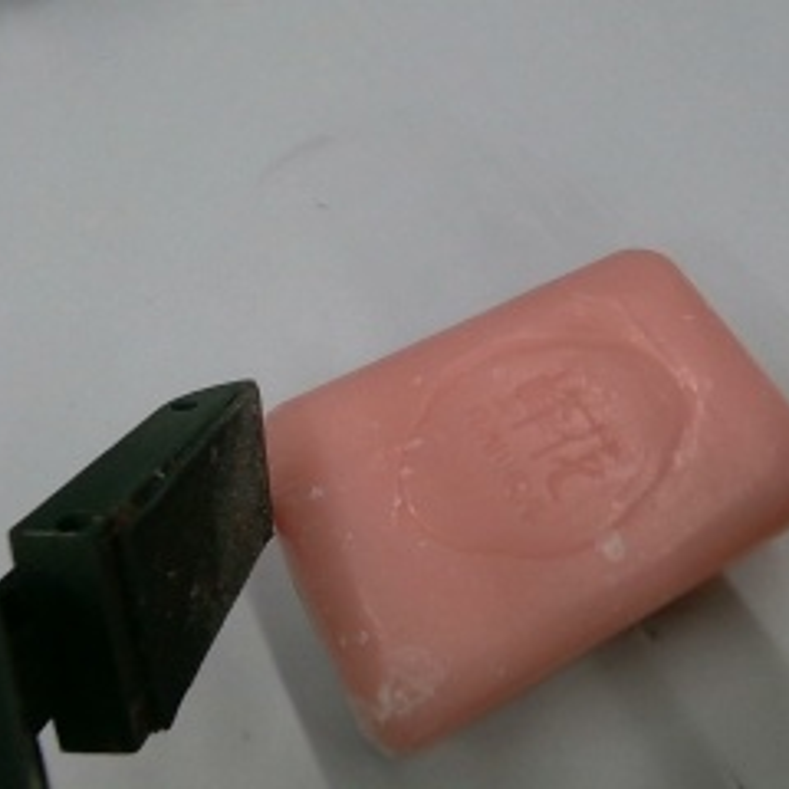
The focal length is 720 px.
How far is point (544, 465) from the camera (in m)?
0.103
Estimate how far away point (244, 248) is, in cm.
15.7
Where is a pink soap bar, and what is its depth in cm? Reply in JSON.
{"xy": [527, 478], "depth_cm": 10.2}
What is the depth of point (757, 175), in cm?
16.8
